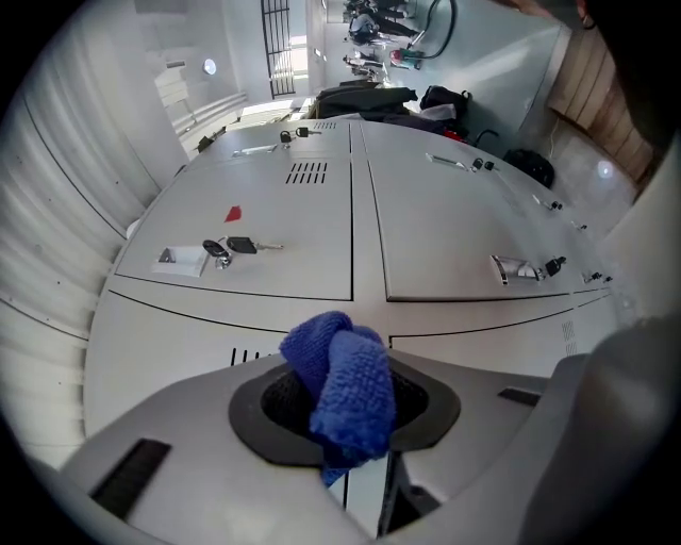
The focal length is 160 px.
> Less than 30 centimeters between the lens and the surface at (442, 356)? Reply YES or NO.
YES
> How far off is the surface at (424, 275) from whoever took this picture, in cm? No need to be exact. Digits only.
15
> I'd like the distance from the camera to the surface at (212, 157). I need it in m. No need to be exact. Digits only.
0.30
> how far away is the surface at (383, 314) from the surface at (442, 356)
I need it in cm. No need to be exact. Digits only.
7
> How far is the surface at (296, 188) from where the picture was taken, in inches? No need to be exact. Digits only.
9
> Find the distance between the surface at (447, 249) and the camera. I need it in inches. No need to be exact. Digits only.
7
